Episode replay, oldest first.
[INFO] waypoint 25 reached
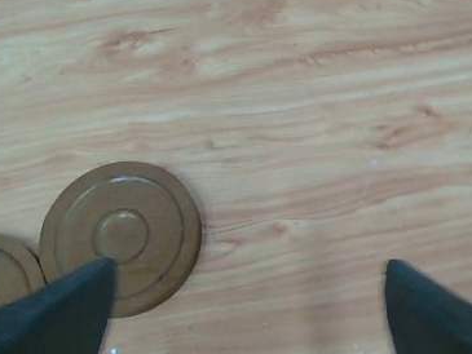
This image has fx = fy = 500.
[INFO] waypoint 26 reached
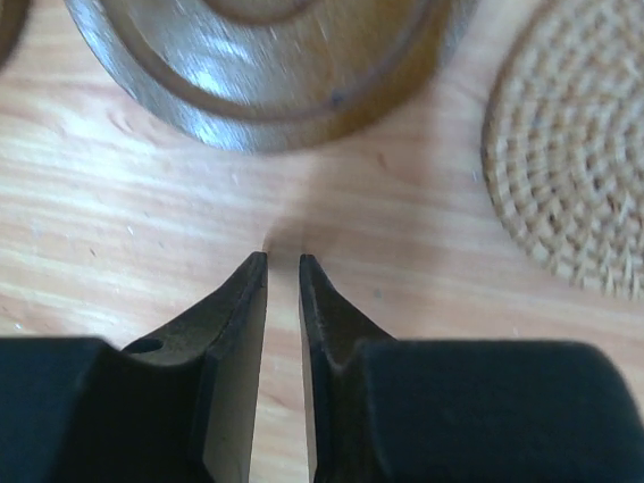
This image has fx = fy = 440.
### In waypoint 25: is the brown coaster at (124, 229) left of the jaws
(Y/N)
Y

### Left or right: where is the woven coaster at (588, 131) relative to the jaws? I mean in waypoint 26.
Right

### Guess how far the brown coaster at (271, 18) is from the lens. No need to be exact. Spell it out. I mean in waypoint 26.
Eleven centimetres

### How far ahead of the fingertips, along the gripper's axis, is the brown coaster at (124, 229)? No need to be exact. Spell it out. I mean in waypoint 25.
Thirteen centimetres

